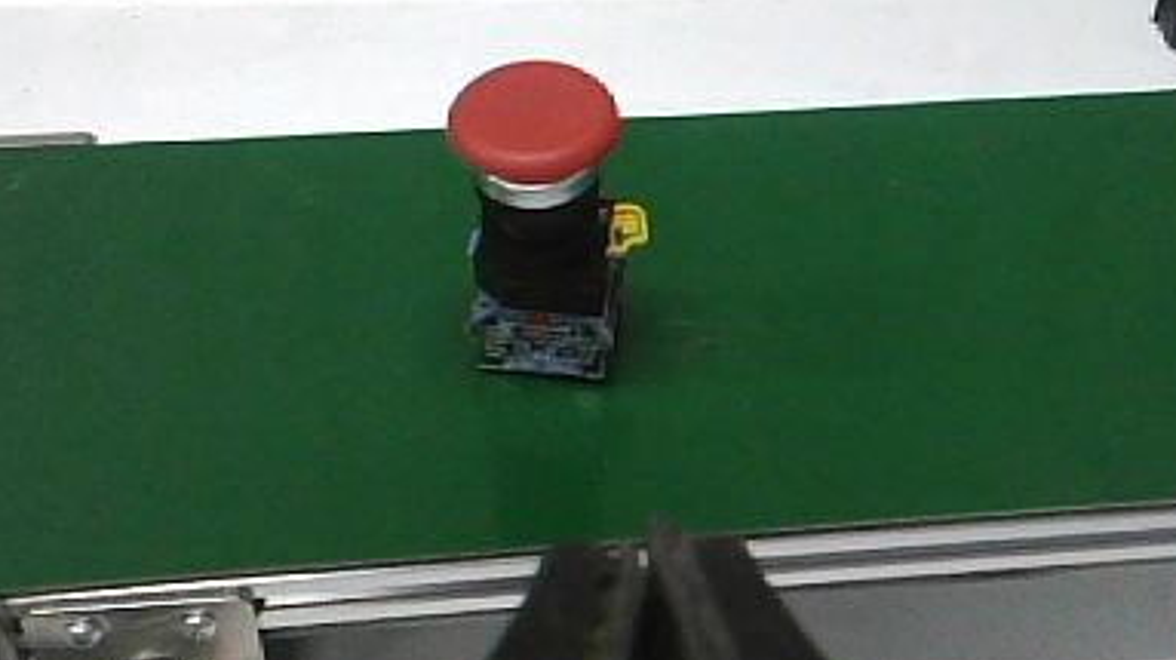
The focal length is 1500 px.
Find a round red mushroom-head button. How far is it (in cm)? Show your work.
Pixel: (532, 118)
Edges: (449, 122), (621, 122)
Apparent size = 621 − 449 = 172 px
Real size ≈ 3.7 cm
Distance from the camera = focal length × real size ÷ apparent size = 1500 × 3.7 ÷ 172 = 32.3 cm
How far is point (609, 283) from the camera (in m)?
0.36
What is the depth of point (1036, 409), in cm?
37.0
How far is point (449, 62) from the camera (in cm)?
56.8
